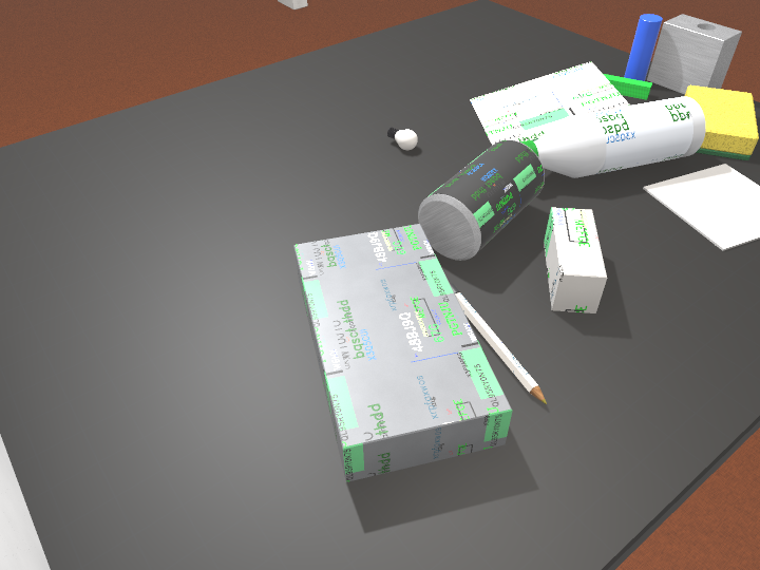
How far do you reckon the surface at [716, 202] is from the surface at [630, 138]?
approximately 105 millimeters
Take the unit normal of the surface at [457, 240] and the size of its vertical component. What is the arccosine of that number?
approximately 90°
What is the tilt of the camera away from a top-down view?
approximately 47°
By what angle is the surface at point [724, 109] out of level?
approximately 0°
